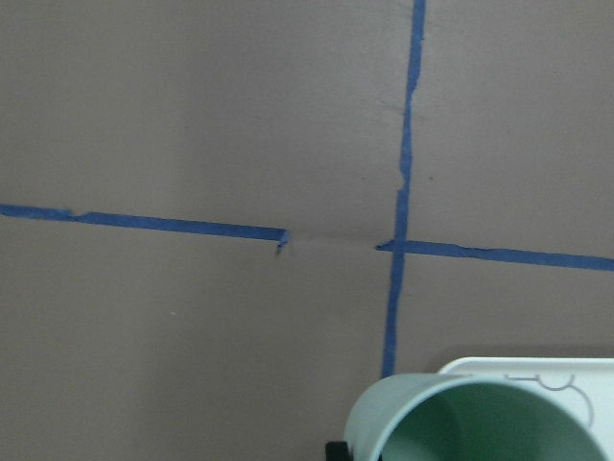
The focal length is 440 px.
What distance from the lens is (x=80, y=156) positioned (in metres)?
0.368

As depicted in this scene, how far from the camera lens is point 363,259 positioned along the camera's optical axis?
35.0 centimetres

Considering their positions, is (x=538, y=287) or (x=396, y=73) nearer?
(x=538, y=287)

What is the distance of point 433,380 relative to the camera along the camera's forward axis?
0.202 meters

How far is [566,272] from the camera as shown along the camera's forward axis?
1.130ft

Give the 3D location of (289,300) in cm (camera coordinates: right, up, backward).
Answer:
(-1.5, -5.6, -34.7)

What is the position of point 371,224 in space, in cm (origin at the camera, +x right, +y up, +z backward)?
(5.1, 0.4, -35.4)

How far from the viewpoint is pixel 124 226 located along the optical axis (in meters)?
0.358

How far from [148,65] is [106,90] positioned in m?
0.041

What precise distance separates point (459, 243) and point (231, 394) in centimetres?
21.1

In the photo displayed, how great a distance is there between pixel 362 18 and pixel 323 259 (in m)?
0.208

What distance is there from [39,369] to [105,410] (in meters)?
0.061

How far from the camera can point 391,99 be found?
368mm

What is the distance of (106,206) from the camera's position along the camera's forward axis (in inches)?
14.23

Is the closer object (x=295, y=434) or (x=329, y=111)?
(x=295, y=434)

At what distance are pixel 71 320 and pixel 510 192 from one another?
1.190 ft

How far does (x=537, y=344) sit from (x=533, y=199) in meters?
0.113

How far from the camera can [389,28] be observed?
0.376 metres

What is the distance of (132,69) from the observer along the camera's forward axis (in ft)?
1.239

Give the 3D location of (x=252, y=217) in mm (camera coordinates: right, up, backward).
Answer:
(-45, 9, -357)
